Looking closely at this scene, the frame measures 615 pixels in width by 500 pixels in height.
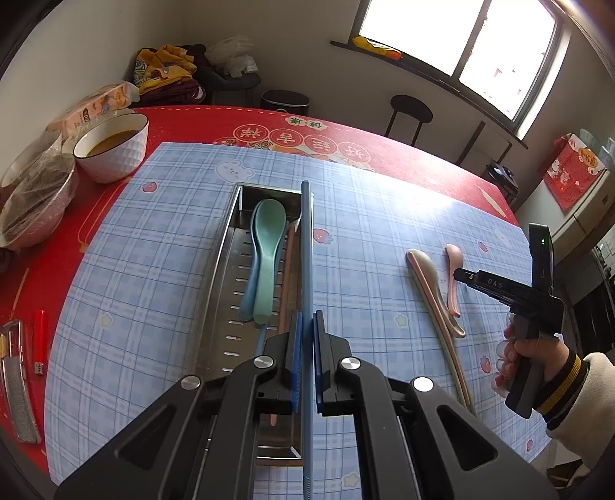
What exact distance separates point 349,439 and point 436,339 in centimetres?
16.0

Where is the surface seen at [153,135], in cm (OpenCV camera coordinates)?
(-32.1, -25.4, 37.6)

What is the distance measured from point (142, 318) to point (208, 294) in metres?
0.091

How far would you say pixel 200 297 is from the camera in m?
0.225

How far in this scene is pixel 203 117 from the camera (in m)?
0.444

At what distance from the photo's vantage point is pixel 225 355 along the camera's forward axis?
198 mm

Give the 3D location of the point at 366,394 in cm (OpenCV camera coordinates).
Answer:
(1.9, 4.3, 6.3)

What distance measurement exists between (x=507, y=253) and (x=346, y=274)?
44.1 cm

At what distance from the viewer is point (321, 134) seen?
483 millimetres

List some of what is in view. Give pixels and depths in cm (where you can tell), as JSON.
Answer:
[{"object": "white bowl", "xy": [111, 147]}, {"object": "steel utensil tray", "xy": [226, 269], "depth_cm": 24.8}, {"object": "green spoon", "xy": [267, 261], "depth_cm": 23.9}, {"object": "blue chopstick", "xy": [306, 250], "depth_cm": 15.3}]

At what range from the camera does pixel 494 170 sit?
1012 millimetres

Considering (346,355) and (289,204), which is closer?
(346,355)

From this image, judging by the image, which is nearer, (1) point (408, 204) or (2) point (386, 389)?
(2) point (386, 389)

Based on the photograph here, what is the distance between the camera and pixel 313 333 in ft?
0.347

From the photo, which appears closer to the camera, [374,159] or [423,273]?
[423,273]

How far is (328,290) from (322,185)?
184mm

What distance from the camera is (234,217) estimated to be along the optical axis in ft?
0.862

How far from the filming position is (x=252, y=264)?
0.238m
